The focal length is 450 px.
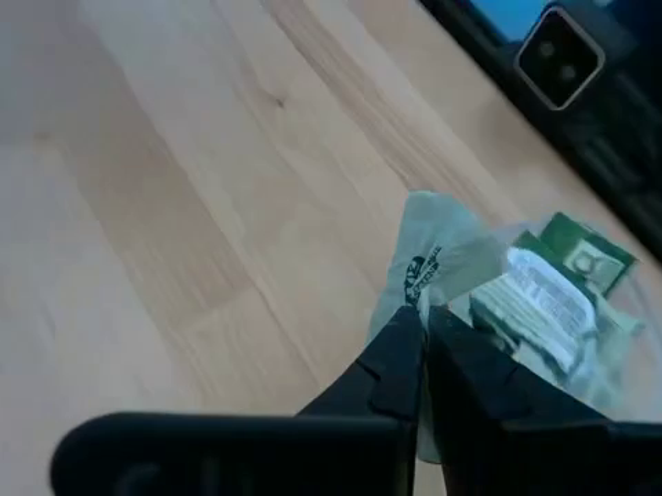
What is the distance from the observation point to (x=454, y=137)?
25.6 cm

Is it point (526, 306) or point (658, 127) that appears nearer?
point (526, 306)

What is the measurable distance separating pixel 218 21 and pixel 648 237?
28.4 cm

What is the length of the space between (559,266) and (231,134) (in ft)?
0.58

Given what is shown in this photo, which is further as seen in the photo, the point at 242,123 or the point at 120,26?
the point at 120,26

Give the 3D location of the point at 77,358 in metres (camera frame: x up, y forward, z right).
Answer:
(-0.047, 0.198, -0.107)

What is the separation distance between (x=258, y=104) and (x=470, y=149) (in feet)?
0.41

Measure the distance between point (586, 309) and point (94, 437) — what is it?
0.17 m

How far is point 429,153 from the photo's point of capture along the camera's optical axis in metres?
0.25

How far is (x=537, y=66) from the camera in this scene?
24.6 cm

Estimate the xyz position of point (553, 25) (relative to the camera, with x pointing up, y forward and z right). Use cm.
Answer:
(11.9, 22.8, 11.9)

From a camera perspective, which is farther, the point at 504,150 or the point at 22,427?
the point at 504,150

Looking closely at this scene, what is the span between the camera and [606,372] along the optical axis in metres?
0.16

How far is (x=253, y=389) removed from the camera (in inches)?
7.72

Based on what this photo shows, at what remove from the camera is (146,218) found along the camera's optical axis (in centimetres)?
22.4

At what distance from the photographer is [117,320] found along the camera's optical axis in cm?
20.5

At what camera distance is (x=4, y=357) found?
196mm

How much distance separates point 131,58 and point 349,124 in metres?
0.13

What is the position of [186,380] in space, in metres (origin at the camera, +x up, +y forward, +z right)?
(-0.057, 0.196, -0.062)

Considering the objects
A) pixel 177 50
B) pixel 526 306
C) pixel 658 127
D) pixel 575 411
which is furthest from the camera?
pixel 177 50

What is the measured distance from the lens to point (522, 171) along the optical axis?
25.0cm

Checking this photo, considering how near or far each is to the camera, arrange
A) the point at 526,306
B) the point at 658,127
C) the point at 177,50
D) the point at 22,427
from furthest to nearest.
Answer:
the point at 177,50 > the point at 658,127 > the point at 22,427 > the point at 526,306

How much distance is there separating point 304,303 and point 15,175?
154mm
